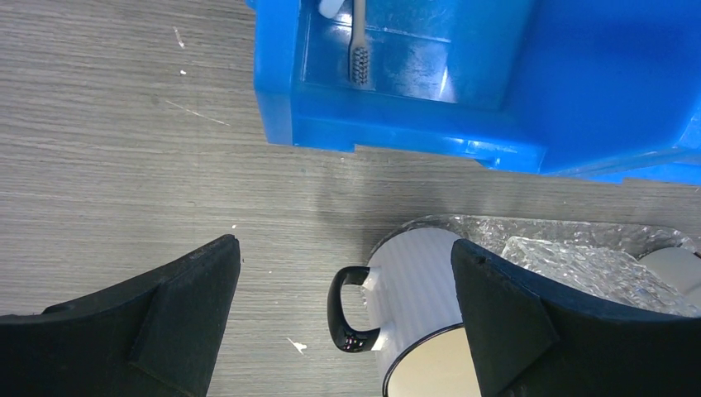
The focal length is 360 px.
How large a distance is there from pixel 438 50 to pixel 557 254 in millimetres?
171

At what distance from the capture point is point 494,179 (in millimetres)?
250

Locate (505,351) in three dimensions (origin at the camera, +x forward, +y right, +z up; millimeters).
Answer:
(97, 43, -41)

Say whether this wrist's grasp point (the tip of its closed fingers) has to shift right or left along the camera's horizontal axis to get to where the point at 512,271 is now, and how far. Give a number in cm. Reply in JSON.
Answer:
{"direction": "right", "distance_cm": 4.9}

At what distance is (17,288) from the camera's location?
0.824ft

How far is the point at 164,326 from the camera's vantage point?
0.290ft

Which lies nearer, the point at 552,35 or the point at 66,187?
the point at 552,35

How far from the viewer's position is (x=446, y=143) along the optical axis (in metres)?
0.174

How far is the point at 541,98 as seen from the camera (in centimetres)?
18.7

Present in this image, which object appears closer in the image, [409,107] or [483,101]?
[409,107]

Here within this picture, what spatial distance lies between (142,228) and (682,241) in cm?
41.9

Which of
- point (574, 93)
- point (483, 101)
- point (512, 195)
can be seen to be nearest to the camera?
point (574, 93)

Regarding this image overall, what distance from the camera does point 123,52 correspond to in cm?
19.1

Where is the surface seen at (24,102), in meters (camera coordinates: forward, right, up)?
(0.197, -0.182, 0.055)

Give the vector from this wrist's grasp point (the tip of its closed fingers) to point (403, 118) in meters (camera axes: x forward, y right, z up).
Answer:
(0.029, 0.029, 0.059)

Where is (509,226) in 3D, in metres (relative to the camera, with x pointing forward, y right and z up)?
(0.269, 0.121, -0.019)

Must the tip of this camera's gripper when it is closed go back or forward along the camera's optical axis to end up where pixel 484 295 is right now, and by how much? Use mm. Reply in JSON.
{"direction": "back", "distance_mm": 38}

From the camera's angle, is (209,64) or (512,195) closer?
(209,64)

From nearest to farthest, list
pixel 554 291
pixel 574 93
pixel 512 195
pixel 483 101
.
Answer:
pixel 554 291 → pixel 574 93 → pixel 483 101 → pixel 512 195

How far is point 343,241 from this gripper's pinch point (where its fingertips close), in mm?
112

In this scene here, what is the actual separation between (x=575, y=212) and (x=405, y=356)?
0.186 meters

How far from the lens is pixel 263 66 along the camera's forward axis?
98 mm

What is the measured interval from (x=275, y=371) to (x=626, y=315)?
0.308m

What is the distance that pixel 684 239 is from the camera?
0.292m

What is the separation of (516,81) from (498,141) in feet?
0.192

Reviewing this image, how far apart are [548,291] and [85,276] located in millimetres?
292

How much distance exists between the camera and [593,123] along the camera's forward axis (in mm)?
153
